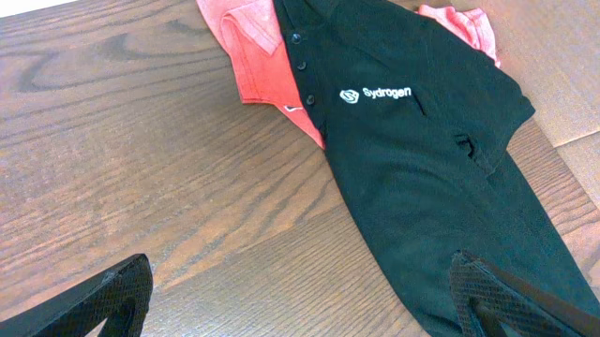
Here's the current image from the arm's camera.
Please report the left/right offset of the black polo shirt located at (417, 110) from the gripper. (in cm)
14 centimeters to the right
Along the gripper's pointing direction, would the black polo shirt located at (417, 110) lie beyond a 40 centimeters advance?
nope
